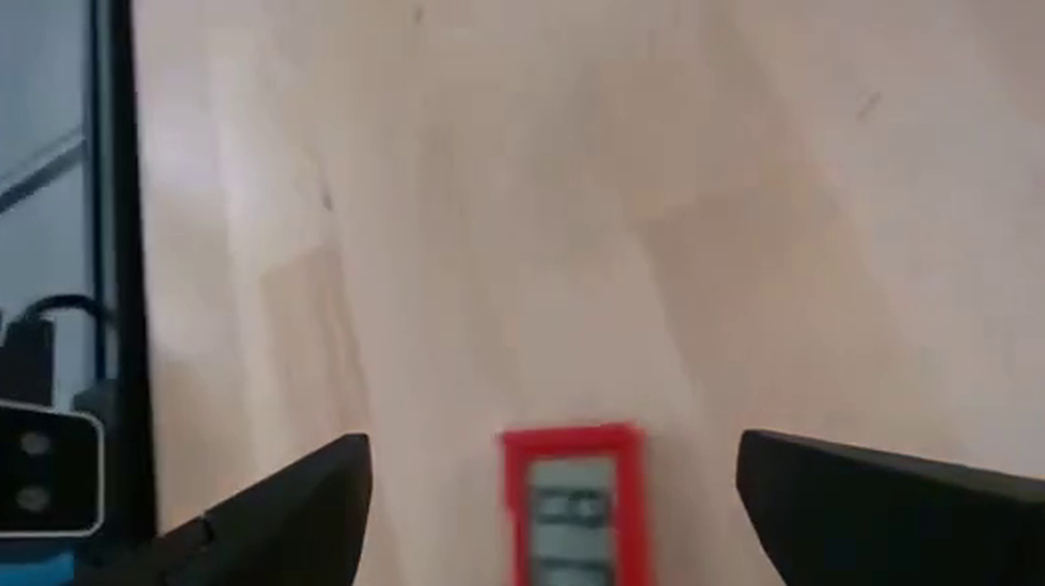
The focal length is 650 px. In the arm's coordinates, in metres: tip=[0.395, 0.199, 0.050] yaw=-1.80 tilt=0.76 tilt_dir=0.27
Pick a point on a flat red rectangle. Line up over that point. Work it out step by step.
Flat red rectangle: at (573, 565)
Going straight down, the gripper lands at: (631, 485)
Error right in the image ≈ -0.015 m
Error up in the image ≈ -0.018 m
Image right, in the arm's axes = (cos(yaw), sin(yaw)) = (cos(-1.80), sin(-1.80)) = (-0.227, -0.974)
Image up, in the arm's axes = (-sin(yaw), cos(yaw)) = (0.974, -0.227)
Move = error right * image right + error up * image up = -0.015 * (-0.227, -0.974) + (-0.018) * (0.974, -0.227) = (-0.014, 0.019) m
New position = tip + move = (0.395, 0.199) + (-0.014, 0.019) = (0.381, 0.218) m
Distance to move = sqrt((-0.014)^2 + 0.019^2) = 0.024 m
Lined up to begin with (within 0.02 m)? 0.024 >= 0.02, so no
